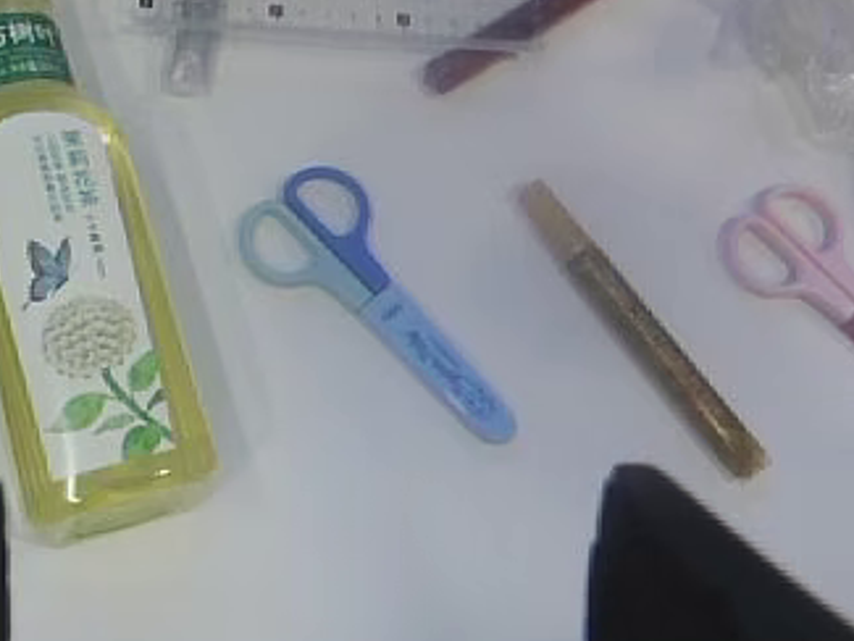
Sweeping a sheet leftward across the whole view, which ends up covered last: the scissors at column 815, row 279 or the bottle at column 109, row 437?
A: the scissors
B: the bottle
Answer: B: the bottle
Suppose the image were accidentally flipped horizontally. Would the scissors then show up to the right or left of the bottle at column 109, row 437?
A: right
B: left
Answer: B: left
